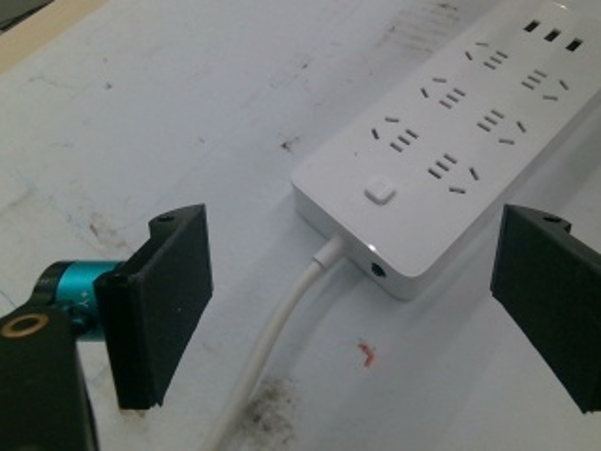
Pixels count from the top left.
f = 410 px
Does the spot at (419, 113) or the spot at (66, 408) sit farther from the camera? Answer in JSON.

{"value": "spot at (419, 113)"}

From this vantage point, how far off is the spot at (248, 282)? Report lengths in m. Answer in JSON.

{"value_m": 0.215}

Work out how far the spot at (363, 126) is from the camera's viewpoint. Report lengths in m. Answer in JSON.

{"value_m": 0.223}

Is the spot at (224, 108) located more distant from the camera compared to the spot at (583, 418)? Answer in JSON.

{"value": true}

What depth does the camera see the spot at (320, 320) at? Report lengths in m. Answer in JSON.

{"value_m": 0.200}

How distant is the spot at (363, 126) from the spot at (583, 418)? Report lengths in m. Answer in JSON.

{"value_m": 0.169}

